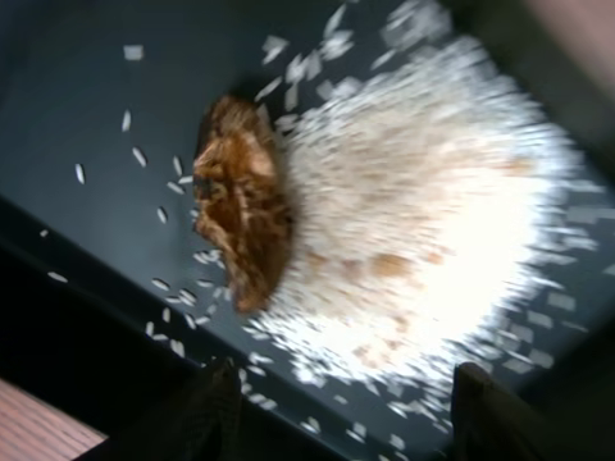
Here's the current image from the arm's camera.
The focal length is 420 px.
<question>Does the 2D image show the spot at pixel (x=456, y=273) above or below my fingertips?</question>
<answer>The spot at pixel (x=456, y=273) appears above the fingertips in the 2D image.</answer>
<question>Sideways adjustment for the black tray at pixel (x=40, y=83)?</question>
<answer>10.3 centimeters to the left.</answer>
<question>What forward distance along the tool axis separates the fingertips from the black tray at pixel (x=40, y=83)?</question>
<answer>7.5 centimeters from the fingertips.</answer>
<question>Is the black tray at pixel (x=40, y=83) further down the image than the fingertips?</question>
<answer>No.</answer>
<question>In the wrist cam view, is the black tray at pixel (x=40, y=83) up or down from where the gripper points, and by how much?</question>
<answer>Just 5.6 centimeters up.</answer>
